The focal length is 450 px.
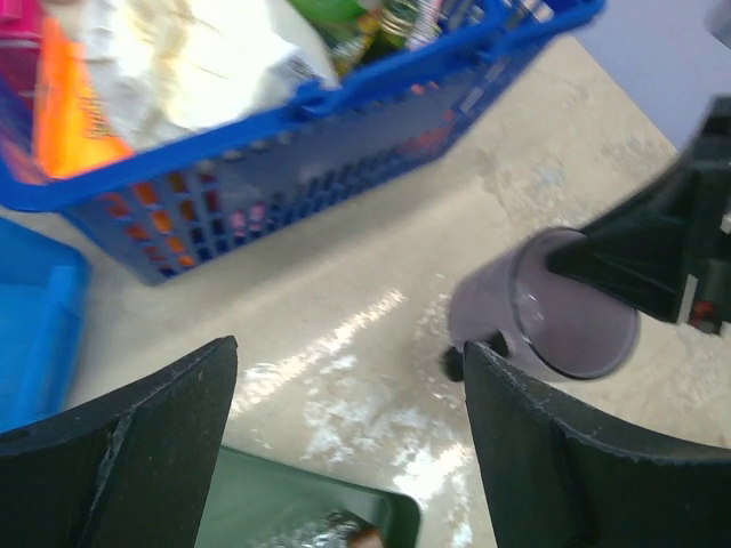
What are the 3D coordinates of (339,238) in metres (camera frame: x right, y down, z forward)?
(-0.031, -0.038, 0.425)

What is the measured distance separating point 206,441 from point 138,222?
0.174 m

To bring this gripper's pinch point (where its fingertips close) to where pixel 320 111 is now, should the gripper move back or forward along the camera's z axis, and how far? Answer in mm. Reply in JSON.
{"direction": "forward", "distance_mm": 67}

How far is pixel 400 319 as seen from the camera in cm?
41.2

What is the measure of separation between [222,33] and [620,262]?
0.776 ft

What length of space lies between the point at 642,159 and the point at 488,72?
1.212ft

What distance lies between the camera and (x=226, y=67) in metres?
0.208

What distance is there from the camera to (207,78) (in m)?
0.208

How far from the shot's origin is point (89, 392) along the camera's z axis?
1.076 feet

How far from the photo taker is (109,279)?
0.359 m

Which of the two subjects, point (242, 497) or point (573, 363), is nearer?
point (573, 363)

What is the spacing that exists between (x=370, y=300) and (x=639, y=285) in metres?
0.225

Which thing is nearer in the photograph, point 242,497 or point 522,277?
point 522,277

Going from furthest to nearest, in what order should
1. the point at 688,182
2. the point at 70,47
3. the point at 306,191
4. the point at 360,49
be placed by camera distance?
the point at 306,191
the point at 360,49
the point at 70,47
the point at 688,182

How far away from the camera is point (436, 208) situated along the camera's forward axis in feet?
1.530

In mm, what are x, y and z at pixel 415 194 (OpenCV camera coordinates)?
(44, -87, 465)

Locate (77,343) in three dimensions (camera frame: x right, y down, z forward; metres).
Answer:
(-0.213, 0.047, 0.317)

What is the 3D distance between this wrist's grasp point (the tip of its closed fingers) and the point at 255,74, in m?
0.144

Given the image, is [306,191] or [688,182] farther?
[306,191]

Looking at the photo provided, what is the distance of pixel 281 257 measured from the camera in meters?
0.403

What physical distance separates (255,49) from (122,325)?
248 millimetres

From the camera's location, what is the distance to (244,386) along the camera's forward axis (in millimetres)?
357

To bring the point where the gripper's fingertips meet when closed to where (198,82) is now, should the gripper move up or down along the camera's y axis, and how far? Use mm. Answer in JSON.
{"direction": "up", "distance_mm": 116}

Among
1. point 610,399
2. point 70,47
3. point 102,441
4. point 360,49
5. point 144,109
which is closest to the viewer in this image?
point 102,441

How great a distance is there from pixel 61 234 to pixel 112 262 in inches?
1.83

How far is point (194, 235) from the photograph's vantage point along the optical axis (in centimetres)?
31.4

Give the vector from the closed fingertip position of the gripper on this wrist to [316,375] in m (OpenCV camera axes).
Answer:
(-0.039, 0.058, 0.227)
